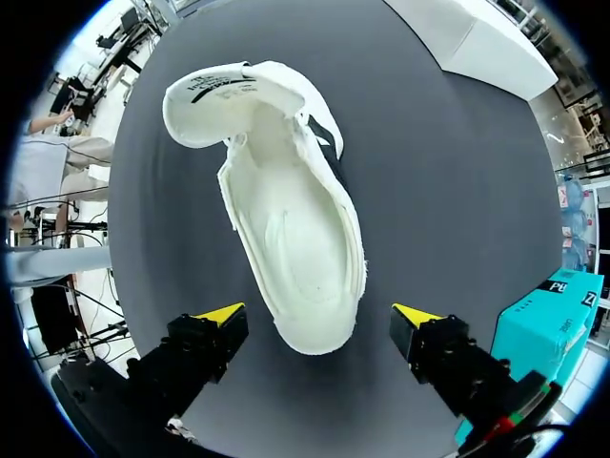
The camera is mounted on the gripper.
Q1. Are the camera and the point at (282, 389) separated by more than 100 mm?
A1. yep

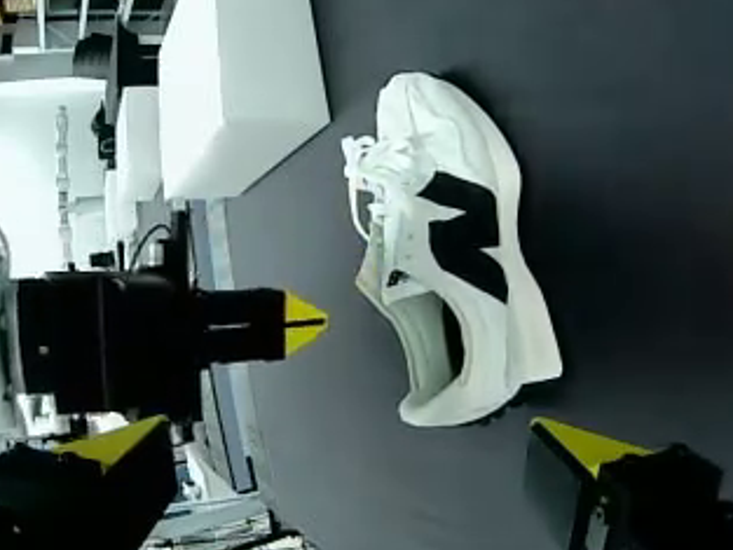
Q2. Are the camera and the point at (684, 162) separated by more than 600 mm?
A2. nope

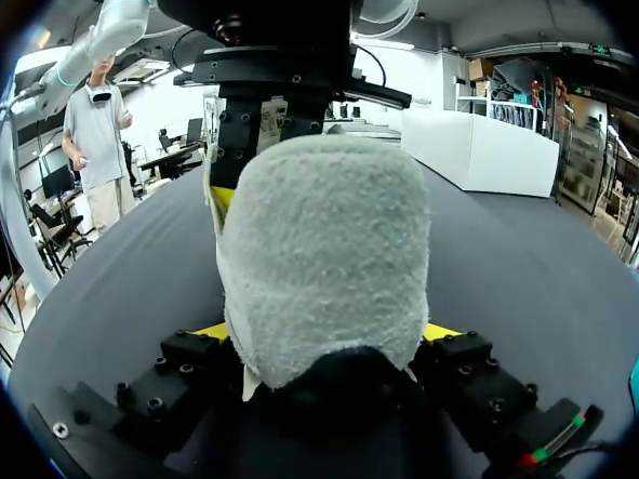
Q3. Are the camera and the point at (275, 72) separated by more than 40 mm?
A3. yep

